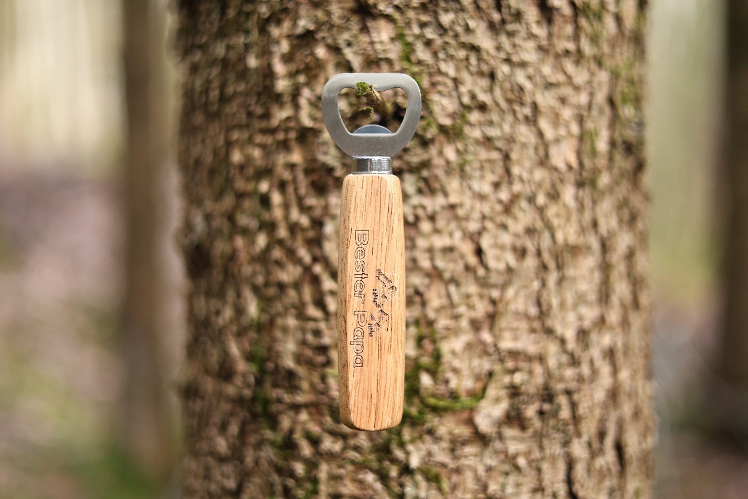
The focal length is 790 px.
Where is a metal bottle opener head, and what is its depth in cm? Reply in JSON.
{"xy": [371, 136], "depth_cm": 35.3}
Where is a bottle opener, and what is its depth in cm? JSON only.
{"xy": [370, 258], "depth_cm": 35.1}
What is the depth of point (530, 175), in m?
0.402
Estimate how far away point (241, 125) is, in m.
0.417
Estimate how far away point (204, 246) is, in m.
0.439
